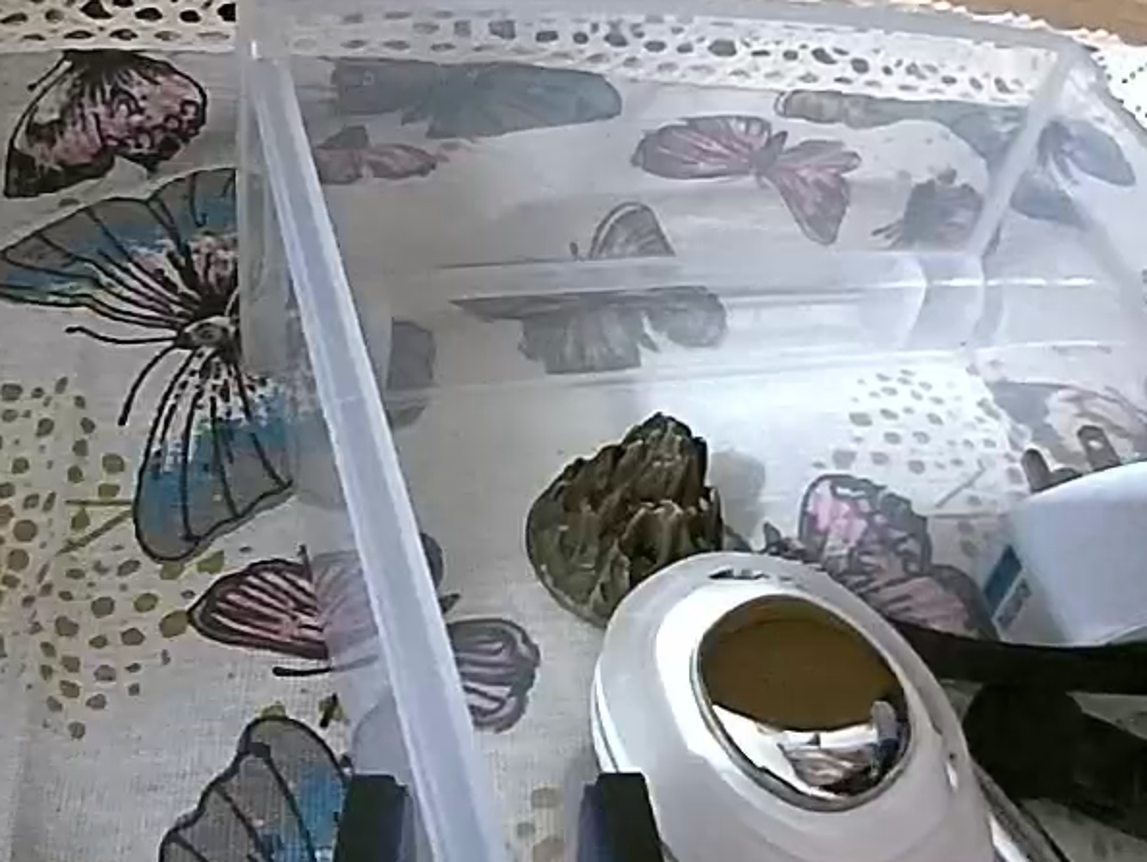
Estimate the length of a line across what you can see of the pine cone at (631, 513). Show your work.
Actual span ≈ 3.2 cm
Endpoints: (538, 574), (707, 465)
Apparent span = √((707 − 538)² + (574 − 465)²) = 201 px
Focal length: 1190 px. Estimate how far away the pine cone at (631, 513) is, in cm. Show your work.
Distance = focal length × actual span ÷ apparent span = 1190 × 3.2 ÷ 201 = 18.9 cm
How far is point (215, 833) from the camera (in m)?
0.163
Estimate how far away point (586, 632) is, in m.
0.191
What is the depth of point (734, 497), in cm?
21.3
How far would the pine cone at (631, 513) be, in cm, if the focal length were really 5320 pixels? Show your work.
Distance = focal length × actual span ÷ apparent span = 5320 × 3.2 ÷ 201 = 84.7 cm
